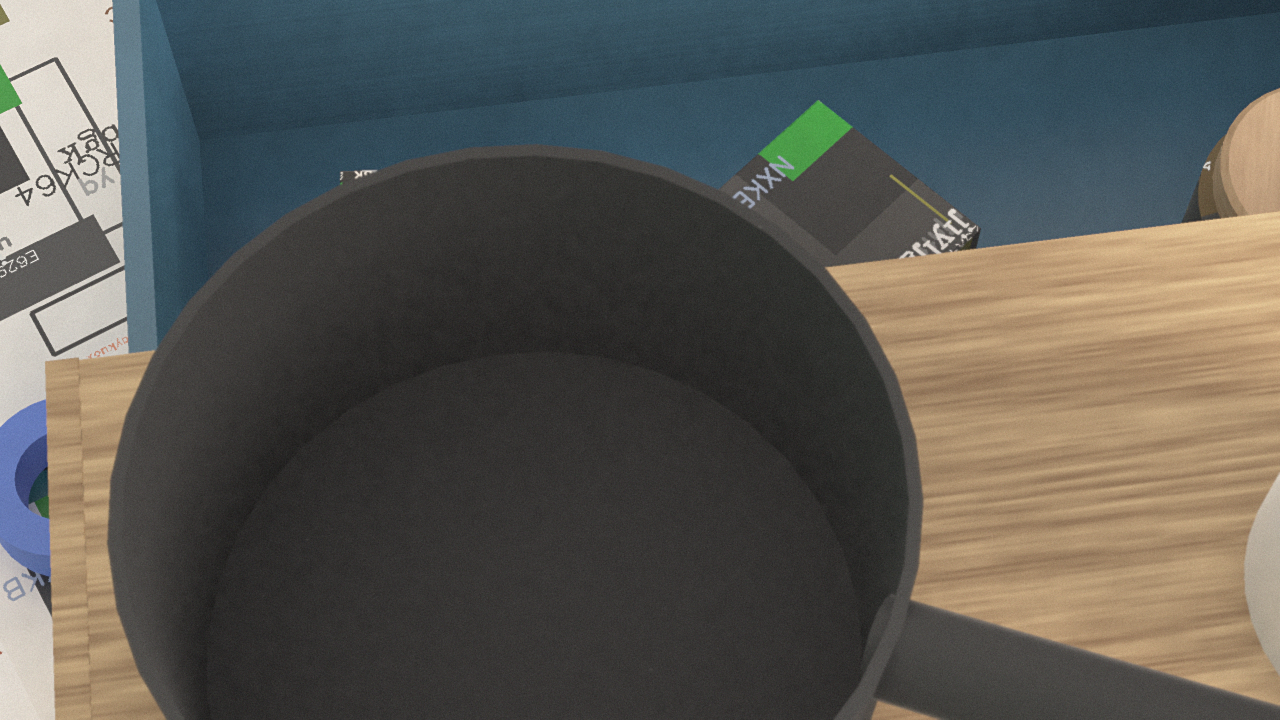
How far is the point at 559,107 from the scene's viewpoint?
839 millimetres

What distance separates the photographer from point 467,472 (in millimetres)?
601

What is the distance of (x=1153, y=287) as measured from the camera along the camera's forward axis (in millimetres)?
629

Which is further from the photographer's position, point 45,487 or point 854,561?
point 45,487

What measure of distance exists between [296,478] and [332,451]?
1.1 centimetres

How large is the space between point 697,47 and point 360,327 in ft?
0.916

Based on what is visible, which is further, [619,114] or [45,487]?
[619,114]

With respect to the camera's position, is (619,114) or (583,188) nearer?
(583,188)

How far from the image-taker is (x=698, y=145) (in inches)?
32.75

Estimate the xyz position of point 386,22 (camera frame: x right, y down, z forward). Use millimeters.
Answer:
(-84, -111, 788)

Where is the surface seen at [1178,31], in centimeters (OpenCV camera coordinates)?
(19.2, -11.7, 85.3)

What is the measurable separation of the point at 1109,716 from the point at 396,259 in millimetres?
200

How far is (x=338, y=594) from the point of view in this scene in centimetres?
58.6

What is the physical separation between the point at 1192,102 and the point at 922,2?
0.104 metres

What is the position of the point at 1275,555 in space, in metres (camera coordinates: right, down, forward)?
(0.149, 0.046, 0.562)

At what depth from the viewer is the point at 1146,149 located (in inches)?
32.69

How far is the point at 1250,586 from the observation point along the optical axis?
1.917ft

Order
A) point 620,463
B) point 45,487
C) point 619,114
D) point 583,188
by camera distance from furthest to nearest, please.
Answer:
1. point 619,114
2. point 45,487
3. point 620,463
4. point 583,188

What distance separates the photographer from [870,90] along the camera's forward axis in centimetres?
84.2

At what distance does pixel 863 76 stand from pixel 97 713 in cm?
38.8

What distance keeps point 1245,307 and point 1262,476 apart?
49mm

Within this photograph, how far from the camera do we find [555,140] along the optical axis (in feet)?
2.733

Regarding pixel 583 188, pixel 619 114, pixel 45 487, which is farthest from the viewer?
pixel 619 114
